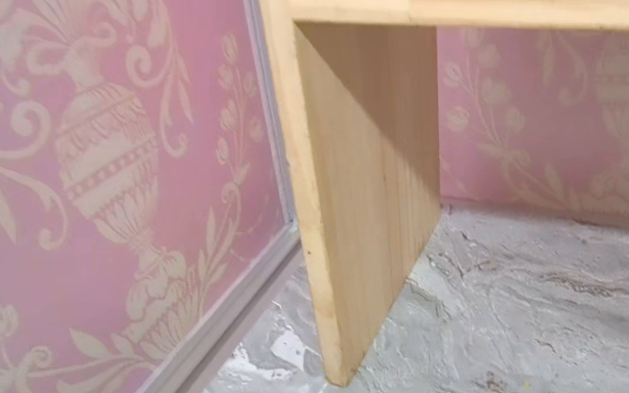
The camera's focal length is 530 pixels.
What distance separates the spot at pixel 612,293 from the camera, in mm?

348 mm

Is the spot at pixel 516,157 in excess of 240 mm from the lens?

yes

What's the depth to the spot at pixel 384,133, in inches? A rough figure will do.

13 in

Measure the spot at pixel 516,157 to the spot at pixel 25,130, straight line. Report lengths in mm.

377 mm

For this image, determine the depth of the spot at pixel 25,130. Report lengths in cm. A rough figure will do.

33 cm

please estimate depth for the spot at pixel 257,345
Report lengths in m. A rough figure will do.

0.37 m

